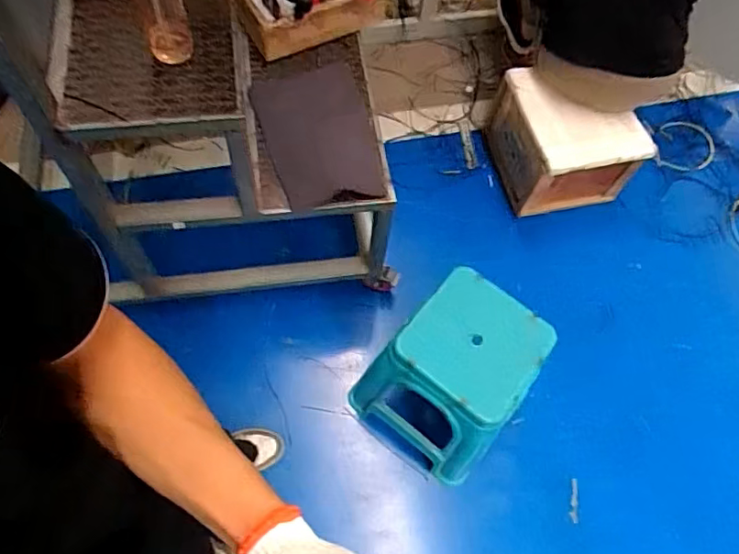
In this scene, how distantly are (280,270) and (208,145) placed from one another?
1.732ft

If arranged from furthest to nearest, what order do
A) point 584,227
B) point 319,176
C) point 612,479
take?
point 584,227
point 612,479
point 319,176

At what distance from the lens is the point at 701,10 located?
1836 mm

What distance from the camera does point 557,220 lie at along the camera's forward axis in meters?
1.78

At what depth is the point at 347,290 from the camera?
1.65 m

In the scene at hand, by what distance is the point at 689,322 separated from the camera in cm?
170.9

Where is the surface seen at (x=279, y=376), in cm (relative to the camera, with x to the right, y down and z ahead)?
(-24.5, 27.0, 152.9)

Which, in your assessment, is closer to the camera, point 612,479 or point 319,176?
point 319,176

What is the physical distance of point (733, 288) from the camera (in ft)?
5.80

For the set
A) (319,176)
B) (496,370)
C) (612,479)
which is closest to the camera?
(496,370)

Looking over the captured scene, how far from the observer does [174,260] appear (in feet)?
4.65

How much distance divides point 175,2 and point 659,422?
153.9cm

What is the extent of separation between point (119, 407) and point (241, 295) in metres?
1.15

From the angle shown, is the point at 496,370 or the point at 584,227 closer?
the point at 496,370

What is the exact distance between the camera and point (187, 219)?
1.19 meters

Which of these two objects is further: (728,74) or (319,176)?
(728,74)

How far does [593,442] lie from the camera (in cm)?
151.1

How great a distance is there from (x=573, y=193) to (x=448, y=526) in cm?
106.4

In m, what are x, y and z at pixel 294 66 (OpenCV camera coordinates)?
(-0.183, -0.515, 1.380)

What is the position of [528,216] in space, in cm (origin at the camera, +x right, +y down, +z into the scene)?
(50.5, -19.1, 178.8)

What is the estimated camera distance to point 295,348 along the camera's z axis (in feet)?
5.11

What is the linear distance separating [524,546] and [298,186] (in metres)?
1.06

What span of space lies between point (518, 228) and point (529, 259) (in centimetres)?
10.6
